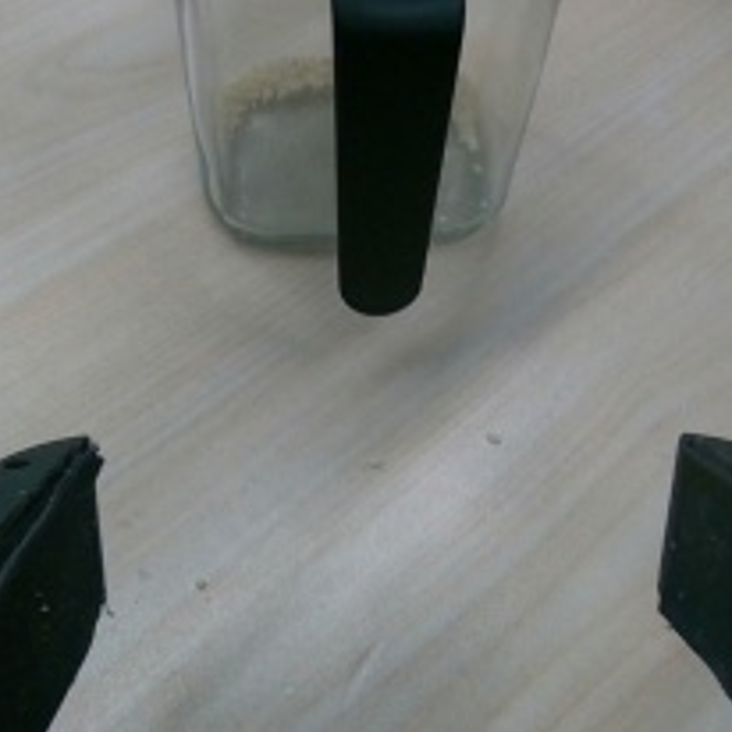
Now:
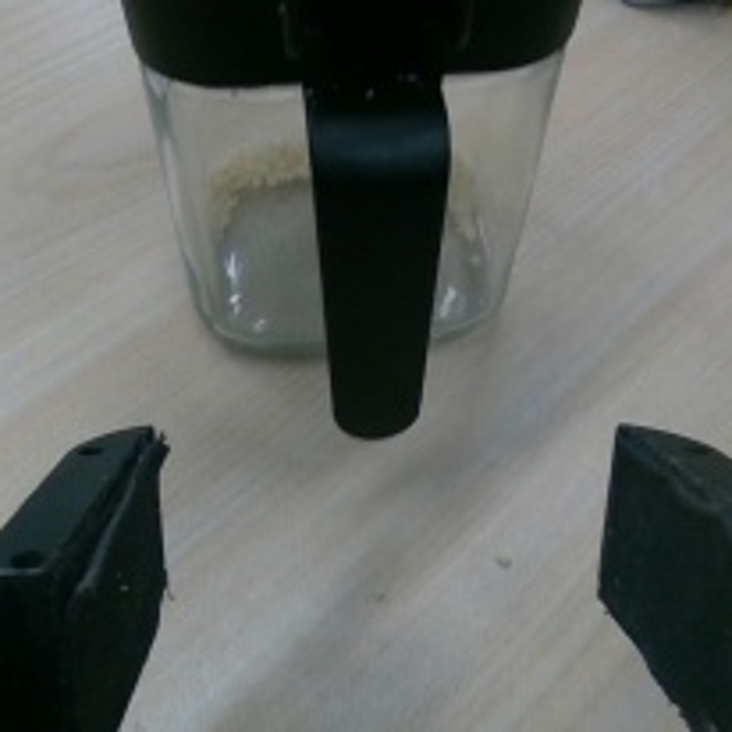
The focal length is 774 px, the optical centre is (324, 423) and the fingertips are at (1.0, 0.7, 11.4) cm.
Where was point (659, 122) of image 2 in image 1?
[660, 52]
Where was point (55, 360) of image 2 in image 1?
[66, 246]
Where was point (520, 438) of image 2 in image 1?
[515, 331]
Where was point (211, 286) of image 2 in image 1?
[224, 180]
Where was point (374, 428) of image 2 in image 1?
[379, 303]
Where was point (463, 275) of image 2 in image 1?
[465, 181]
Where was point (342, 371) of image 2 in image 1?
[352, 248]
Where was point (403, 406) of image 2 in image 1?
[408, 286]
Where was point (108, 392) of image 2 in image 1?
[117, 277]
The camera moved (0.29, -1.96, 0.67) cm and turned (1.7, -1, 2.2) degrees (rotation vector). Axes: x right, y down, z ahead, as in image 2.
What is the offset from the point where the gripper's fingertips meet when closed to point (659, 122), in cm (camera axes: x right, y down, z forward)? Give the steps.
In image 1: (660, 52)
Lens distortion: small
With the camera's turn undone = (660, 52) rotated by (-1.7, 1, -2.2) degrees = (657, 64)
Parallax in y = 64 - 122 = -58 px
Pixels from centre = 64 - 423 = -359 px
Depth = (focal length * move down - pixels from centre * move ahead) / parallax = (774 * (-1.96) - (-359) * 0.67) / (-58) = (-1517.04 - (-240.53)) / (-58) = -1276.51 / (-58) = 22.0 cm
Right of the camera = (x - centre x) * depth / focal length = (659 - 324) * 22.0 / 774 = 9.5 cm
Down from the camera = (y - centre y) * depth / focal length = (122 - 423) * 22.0 / 774 = -8.6 cm
From the fingertips = (right, down, depth) - fingertips = (9.5, -8.6, 22.0) - (1.0, 0.7, 11.4) = (8.5, -9.3, 10.6) cm
Would closing now pinch that exact spot? no
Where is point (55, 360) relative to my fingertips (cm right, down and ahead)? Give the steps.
In image 1: (66, 246)
Lens distortion: small
With the camera's turn undone = (66, 246) rotated by (-1.7, 1, -2.2) degrees = (76, 281)
Parallax in y = 281 - 360 = -79 px
Pixels from centre = 281 - 423 = -142 px
Depth = (focal length * move down - pixels from centre * move ahead) / parallax = (774 * (-1.96) - (-142) * 0.67) / (-79) = (-1517.04 - (-95.14)) / (-79) = -1421.9 / (-79) = 18.0 cm
Right of the camera = (x - centre x) * depth / focal length = (55 - 324) * 18.0 / 774 = -6.3 cm
Down from the camera = (y - centre y) * depth / focal length = (360 - 423) * 18.0 / 774 = -1.5 cm
From the fingertips = (right, down, depth) - fingertips = (-6.3, -1.5, 18.0) - (1.0, 0.7, 11.4) = (-7.3, -2.2, 6.6) cm
Would closing now pinch that exact spot? no
